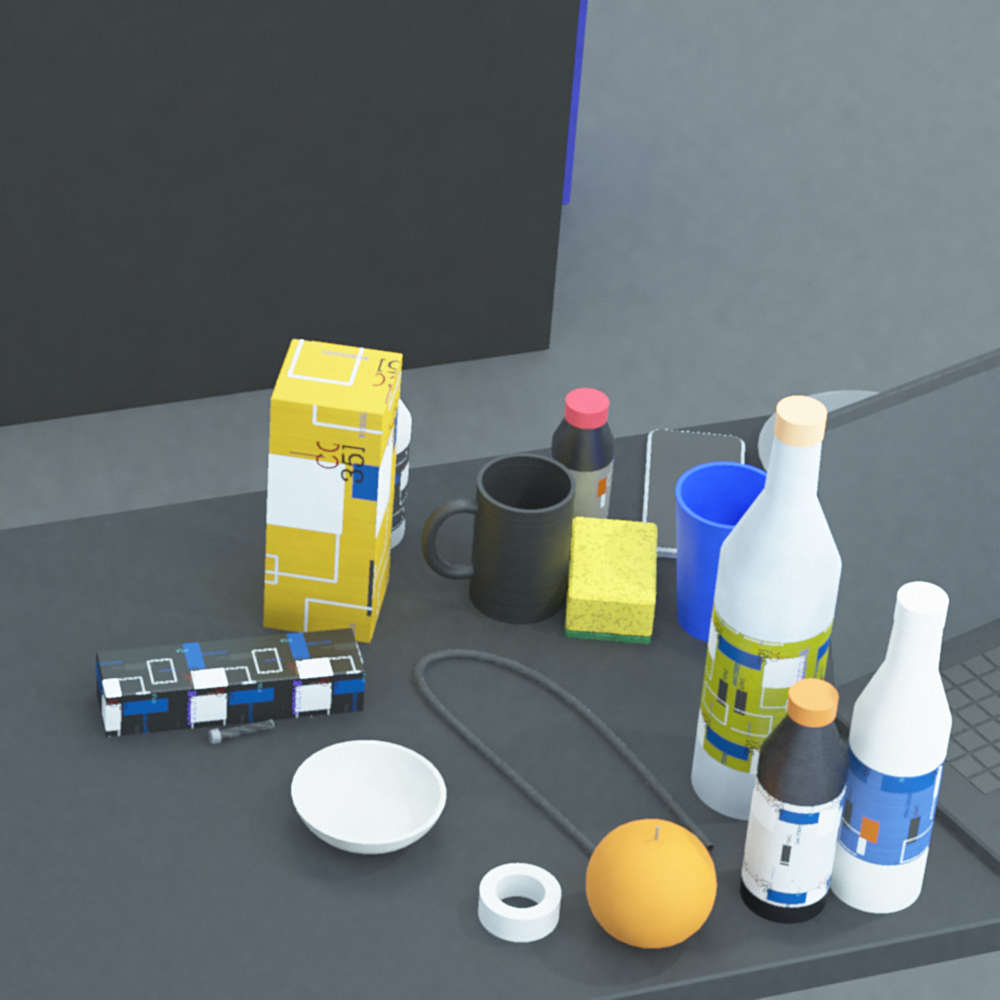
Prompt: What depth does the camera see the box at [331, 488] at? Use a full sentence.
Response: The picture puts the box at [331, 488] at a depth of 2.38 m.

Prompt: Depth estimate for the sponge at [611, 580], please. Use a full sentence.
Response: The estimated depth of the sponge at [611, 580] from the camera is 2.47 m.

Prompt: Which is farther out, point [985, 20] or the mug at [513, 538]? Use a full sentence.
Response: When point [985, 20] and the mug at [513, 538] are compared by camera distance, the farther is point [985, 20].

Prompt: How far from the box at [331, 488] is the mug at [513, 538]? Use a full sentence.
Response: The estimated distance from the box at [331, 488] to the mug at [513, 538] is 0.14 m.

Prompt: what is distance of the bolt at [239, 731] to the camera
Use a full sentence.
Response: The bolt at [239, 731] sits 2.37 m from the camera.

